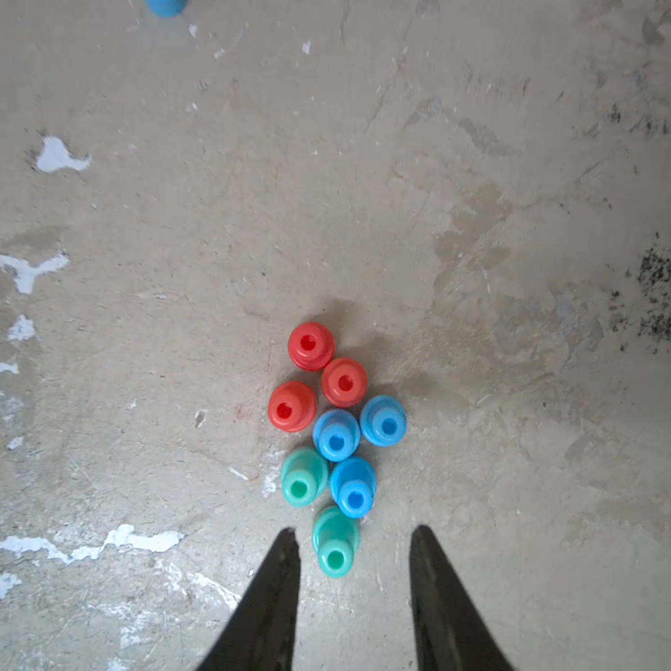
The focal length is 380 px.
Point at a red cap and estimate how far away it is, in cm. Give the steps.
Pixel: (345, 381)
Endpoints: (321, 382), (367, 382)
Apparent size = 367 − 321 = 46 px
True size ≈ 2.3 cm
Depth = focal length × true size / apparent size = 380 × 2.3 / 46 = 19.0 cm
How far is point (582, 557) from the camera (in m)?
0.221
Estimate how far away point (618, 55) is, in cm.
25.4
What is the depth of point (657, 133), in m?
0.250
